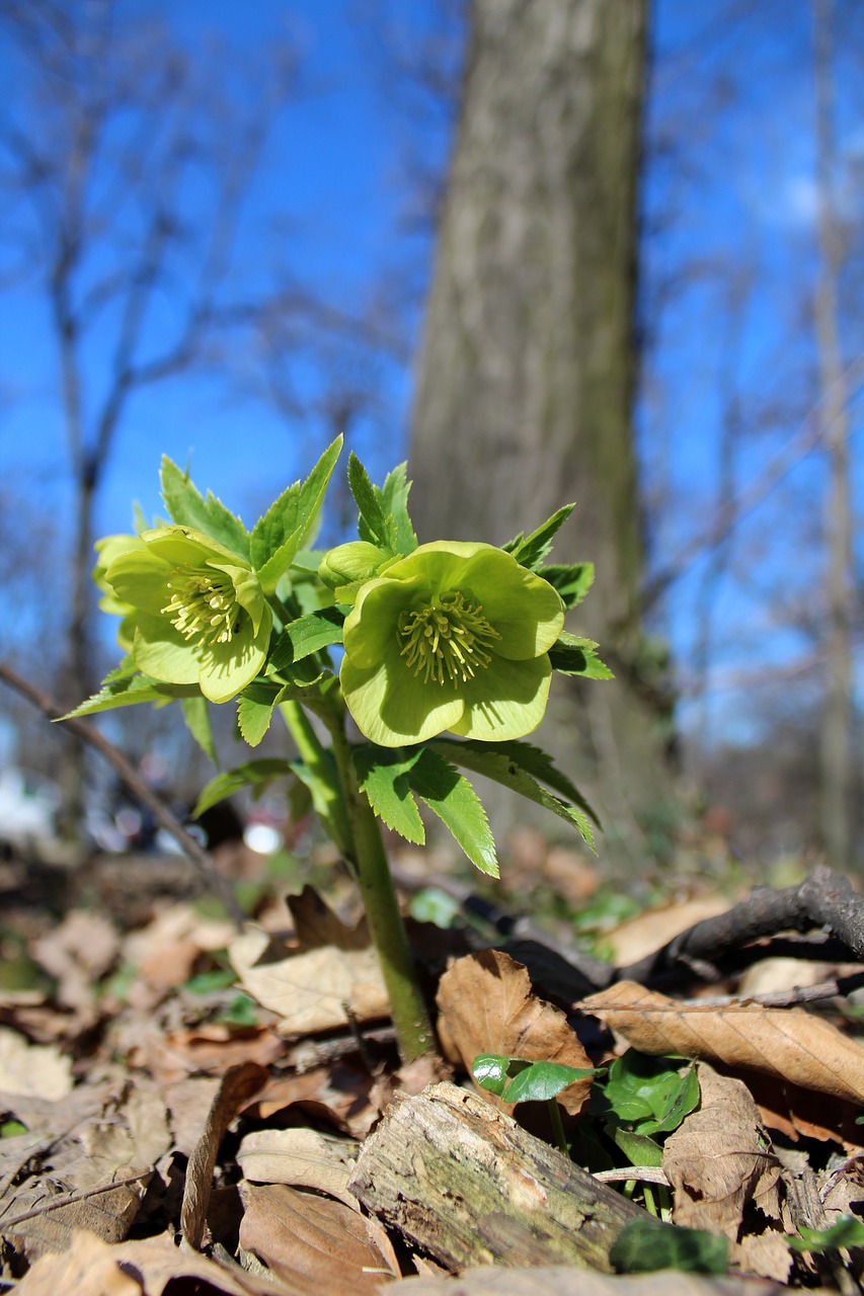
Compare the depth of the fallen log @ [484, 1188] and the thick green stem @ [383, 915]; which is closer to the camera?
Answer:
fallen log
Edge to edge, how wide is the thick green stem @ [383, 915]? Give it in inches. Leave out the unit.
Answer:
0.4
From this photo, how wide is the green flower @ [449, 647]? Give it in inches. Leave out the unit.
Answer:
2.3
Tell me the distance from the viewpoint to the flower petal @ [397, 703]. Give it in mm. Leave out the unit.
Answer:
267
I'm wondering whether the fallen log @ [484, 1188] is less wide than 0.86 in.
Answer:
no
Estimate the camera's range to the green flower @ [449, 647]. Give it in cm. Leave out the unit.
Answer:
27.1
